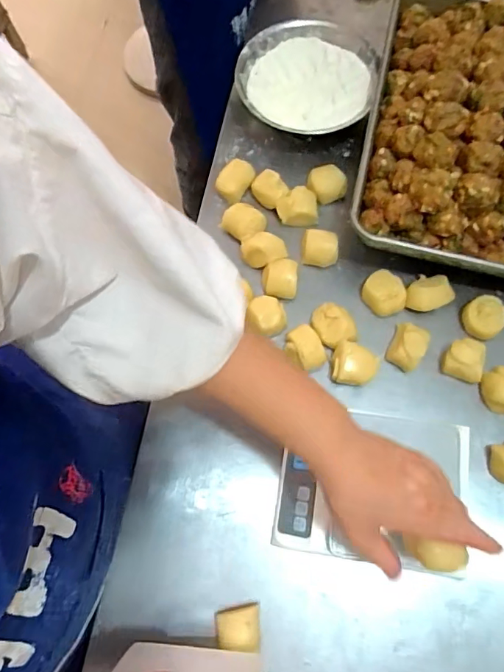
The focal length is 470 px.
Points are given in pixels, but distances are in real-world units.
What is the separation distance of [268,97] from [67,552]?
0.587m

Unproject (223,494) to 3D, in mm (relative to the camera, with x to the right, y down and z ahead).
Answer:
(-30, 170, 502)

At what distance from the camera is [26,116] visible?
0.211 metres

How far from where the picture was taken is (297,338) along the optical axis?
0.513 metres

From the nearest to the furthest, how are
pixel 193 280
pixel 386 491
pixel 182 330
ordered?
pixel 193 280
pixel 182 330
pixel 386 491

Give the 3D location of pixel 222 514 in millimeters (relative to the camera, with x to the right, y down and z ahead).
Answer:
(-31, 188, 496)

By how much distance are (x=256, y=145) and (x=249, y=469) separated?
43.4 centimetres

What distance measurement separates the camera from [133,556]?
1.590ft

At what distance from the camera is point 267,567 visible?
477 mm

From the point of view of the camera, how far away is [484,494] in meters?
0.488

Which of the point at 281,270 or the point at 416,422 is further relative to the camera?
the point at 281,270

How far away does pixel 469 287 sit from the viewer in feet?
1.850

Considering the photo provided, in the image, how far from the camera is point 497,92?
20.58 inches

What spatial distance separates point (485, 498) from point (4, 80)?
0.533 metres

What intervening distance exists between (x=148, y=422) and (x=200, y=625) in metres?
0.211

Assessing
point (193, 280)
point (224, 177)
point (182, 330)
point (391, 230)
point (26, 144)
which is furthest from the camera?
point (224, 177)

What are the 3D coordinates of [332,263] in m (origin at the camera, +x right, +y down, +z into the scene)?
(0.101, -0.089, 0.577)

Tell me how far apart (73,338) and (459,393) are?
41.7cm

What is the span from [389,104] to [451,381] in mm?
350

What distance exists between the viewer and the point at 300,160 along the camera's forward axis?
0.642 m

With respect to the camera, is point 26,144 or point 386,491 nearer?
point 26,144

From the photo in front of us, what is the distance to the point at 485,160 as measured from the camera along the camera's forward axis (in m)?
0.499

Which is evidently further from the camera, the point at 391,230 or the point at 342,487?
the point at 391,230
